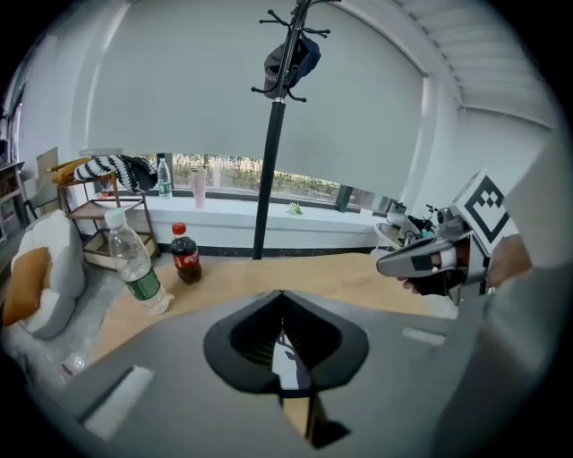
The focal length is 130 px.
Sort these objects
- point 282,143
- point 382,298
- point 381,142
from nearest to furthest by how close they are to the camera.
point 382,298
point 282,143
point 381,142

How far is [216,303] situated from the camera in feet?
0.880

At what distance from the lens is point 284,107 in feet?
1.302

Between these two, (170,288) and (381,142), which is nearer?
(170,288)

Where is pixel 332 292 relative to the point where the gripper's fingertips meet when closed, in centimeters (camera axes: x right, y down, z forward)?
(13.3, 13.8, 24.6)

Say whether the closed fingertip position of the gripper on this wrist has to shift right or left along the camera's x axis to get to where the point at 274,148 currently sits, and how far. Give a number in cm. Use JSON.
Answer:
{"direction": "left", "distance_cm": 4.3}

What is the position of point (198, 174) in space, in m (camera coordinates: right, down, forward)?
(-0.550, -0.332, 0.752)

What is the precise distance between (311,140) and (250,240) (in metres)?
0.899

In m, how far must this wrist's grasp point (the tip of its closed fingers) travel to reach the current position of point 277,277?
0.285

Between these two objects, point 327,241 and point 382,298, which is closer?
point 382,298

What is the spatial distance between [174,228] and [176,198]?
1.007m

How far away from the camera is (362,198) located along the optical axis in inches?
59.52

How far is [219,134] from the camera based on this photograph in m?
0.780

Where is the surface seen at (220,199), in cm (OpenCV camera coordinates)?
(-52.9, -22.2, 105.8)

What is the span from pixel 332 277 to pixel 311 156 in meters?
0.927

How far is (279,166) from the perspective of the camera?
0.980 m

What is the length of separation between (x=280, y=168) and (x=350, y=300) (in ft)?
3.120

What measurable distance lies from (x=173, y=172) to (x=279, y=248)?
1.173 metres

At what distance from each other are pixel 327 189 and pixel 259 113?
950mm

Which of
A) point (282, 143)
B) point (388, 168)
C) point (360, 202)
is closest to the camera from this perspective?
point (282, 143)

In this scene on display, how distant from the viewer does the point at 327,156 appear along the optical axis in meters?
1.011

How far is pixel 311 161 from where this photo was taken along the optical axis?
1004 millimetres

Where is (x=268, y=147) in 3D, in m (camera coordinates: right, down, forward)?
(-0.059, -0.295, 0.458)

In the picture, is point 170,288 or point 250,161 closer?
point 170,288

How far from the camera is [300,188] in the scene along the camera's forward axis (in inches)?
51.09

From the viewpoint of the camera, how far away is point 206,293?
0.283 meters

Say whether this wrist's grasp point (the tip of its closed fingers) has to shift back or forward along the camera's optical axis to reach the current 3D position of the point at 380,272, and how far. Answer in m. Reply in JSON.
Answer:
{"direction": "forward", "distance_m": 0.050}
